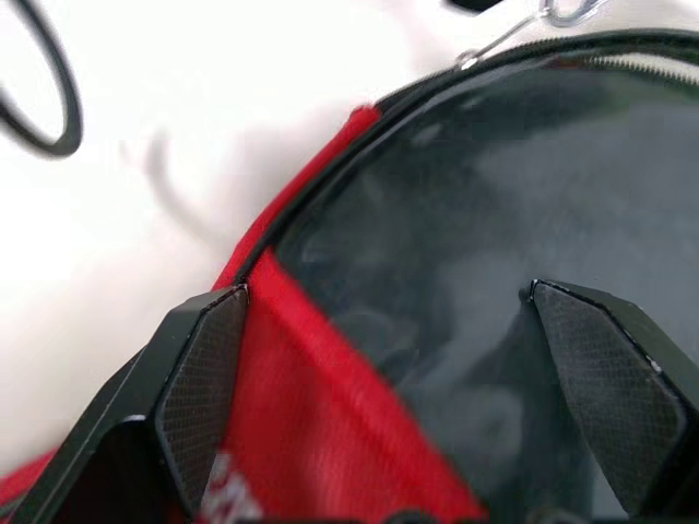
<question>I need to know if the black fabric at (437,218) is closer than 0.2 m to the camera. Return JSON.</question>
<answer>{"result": true}</answer>
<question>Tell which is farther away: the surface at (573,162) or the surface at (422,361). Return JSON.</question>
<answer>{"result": "surface at (573,162)"}</answer>
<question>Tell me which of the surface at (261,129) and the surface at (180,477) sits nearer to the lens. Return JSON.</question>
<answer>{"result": "surface at (180,477)"}</answer>
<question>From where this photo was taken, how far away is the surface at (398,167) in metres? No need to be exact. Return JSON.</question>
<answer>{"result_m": 0.11}</answer>
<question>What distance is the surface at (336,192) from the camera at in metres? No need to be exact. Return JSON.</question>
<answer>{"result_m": 0.11}</answer>
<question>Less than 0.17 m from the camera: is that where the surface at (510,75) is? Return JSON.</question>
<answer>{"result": true}</answer>
